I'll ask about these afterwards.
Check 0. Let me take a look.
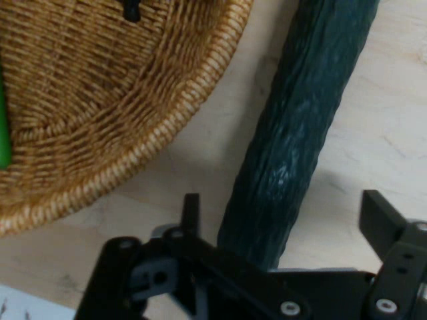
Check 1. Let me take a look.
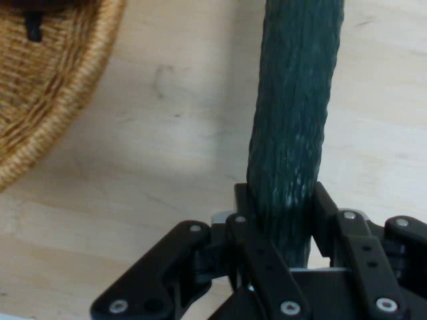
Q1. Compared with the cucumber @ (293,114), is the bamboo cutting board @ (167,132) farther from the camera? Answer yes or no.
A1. yes

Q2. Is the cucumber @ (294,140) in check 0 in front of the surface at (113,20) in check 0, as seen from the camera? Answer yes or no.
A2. yes

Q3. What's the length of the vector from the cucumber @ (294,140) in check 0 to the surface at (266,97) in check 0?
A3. 1.5 inches

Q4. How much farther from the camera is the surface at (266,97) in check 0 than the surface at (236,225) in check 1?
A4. 2.9 inches

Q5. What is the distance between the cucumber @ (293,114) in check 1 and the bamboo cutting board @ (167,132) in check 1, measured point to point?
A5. 3.6 inches

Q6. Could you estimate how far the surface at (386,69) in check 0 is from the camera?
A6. 8.3 inches

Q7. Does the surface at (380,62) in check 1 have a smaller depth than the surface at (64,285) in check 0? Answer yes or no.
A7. no

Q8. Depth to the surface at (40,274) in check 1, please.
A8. 8.9 inches

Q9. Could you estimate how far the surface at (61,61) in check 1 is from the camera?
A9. 9.3 inches

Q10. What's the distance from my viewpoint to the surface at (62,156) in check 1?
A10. 9.2 inches

